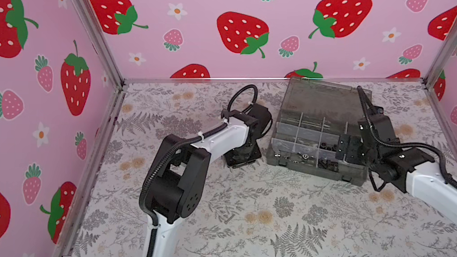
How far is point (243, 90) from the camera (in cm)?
95.2
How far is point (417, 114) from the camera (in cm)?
114.0
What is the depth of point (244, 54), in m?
1.185
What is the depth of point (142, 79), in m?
1.265
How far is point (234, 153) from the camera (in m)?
0.893
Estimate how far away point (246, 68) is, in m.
1.229
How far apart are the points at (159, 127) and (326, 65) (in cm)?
64.2
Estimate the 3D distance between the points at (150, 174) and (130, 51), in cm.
72.3
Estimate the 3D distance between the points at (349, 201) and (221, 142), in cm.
47.7
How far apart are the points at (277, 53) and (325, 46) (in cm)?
17.5
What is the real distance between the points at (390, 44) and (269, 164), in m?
0.608
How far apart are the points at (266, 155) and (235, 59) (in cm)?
39.7
